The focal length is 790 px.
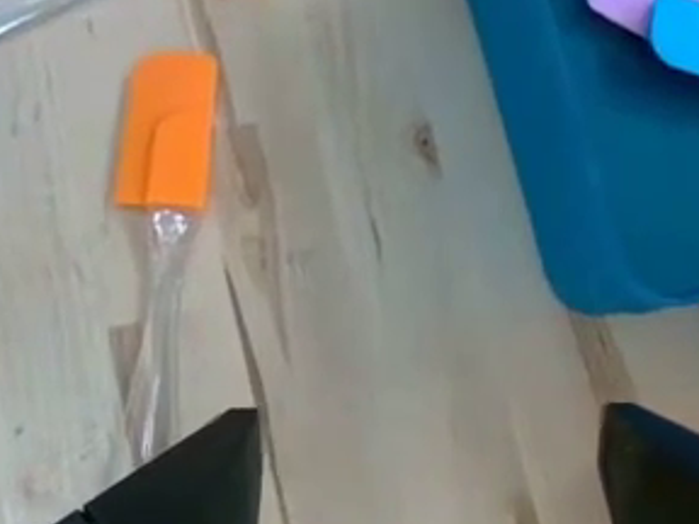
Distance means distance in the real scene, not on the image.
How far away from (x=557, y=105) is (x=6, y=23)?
0.646 ft

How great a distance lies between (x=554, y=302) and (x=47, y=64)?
205mm

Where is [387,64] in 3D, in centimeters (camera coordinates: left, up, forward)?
(-1.5, 7.6, 31.0)

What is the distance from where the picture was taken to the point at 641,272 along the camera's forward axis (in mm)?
302

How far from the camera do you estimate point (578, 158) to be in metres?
0.244

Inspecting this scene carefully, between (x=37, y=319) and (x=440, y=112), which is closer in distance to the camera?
(x=37, y=319)

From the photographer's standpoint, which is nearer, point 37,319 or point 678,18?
point 37,319

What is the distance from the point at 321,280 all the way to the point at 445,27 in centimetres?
11.4

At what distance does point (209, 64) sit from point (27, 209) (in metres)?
0.083

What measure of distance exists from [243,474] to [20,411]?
0.197 meters

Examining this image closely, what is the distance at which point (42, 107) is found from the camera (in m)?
0.287

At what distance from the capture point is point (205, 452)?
0.288 ft

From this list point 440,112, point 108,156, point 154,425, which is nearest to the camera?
point 154,425

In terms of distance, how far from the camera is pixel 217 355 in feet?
0.900

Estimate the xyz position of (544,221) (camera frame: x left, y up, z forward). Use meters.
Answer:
(-0.071, 0.014, 0.285)

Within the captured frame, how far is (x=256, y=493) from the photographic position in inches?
3.90

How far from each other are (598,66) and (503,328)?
11.7 centimetres

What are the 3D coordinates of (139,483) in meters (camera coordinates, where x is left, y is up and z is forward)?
(0.021, -0.022, 0.079)

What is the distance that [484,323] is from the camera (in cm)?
29.0

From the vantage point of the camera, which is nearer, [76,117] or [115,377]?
[115,377]

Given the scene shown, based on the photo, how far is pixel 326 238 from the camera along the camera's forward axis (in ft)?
0.951

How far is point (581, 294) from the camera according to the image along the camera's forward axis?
0.274 meters

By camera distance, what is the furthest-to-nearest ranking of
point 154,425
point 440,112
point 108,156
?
point 440,112, point 108,156, point 154,425
